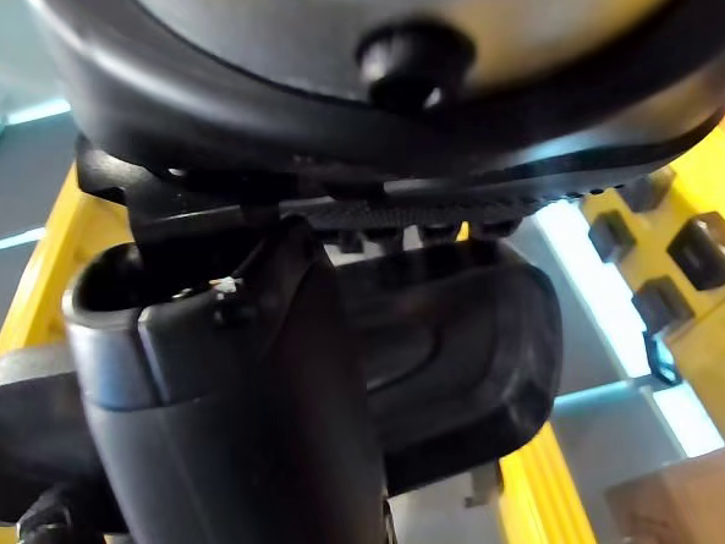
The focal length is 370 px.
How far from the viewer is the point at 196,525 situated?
0.208 feet

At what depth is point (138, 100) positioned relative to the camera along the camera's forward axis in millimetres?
53

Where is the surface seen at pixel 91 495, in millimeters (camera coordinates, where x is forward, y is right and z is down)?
(165, -121, 100)

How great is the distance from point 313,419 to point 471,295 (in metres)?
0.097

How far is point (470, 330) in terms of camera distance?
0.502ft

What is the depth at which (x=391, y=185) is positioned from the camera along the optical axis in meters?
0.069

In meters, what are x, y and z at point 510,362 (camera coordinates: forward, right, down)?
(0.160, 0.065, 0.040)

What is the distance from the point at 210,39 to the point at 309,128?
0.058 feet

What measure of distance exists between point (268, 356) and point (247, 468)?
0.019 m

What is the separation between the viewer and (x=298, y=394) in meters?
0.068

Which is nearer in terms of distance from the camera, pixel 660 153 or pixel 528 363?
pixel 660 153

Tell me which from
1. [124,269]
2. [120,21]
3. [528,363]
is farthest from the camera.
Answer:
[528,363]

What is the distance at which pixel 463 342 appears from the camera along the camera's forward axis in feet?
0.506

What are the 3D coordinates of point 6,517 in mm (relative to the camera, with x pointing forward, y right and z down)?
(168, -166, 115)

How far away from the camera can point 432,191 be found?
7.1 cm

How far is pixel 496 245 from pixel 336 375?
0.321 ft

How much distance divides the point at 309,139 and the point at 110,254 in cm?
4.8

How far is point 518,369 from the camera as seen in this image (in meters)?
0.161

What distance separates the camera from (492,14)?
4.4cm

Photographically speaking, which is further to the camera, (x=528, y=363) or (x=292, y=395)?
(x=528, y=363)

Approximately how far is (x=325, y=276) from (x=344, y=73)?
0.045 m

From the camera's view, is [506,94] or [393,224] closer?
[506,94]

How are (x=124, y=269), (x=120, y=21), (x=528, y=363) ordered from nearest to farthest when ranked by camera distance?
(x=120, y=21) < (x=124, y=269) < (x=528, y=363)
